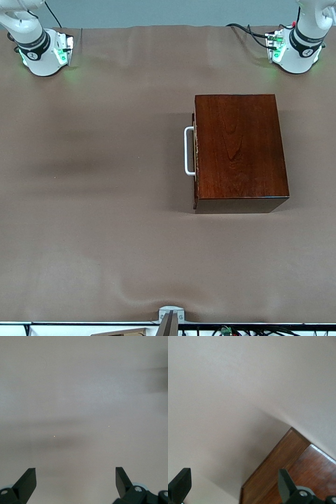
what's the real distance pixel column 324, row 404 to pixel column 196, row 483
64.0cm
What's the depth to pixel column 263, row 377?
57.9cm
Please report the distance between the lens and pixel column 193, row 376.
58.1cm
